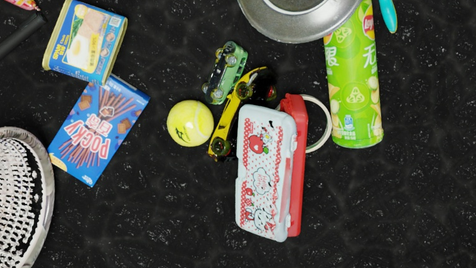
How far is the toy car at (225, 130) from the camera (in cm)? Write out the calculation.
Endpoints: (270, 69), (209, 155)
Physical size ≈ 14.7 cm
Size in the image = √((270 - 209)² + (155 - 69)²) = 105 px
Focal length ≈ 580 px
Distance = focal length · physical size / size in the image = 580 · 14.7 / 105 = 81.2 cm
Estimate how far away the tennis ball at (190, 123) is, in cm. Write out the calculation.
Endpoints: (166, 123), (214, 123)
Physical size ≈ 6.7 cm
Size in the image = 214 - 166 = 48 px
Distance = focal length · physical size / size in the image = 580 · 6.7 / 48 = 81.0 cm
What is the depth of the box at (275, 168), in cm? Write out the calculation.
Endpoints: (287, 93), (280, 242)
Physical size ≈ 20.3 cm
Size in the image = √((287 - 280)² + (242 - 93)²) = 149 px
Distance = focal length · physical size / size in the image = 580 · 20.3 / 149 = 79.0 cm
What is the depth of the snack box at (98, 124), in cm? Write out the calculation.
Endpoints: (125, 81), (66, 172)
Physical size ≈ 15.5 cm
Size in the image = √((125 - 66)² + (172 - 81)²) = 108 px
Distance = focal length · physical size / size in the image = 580 · 15.5 / 108 = 83.2 cm
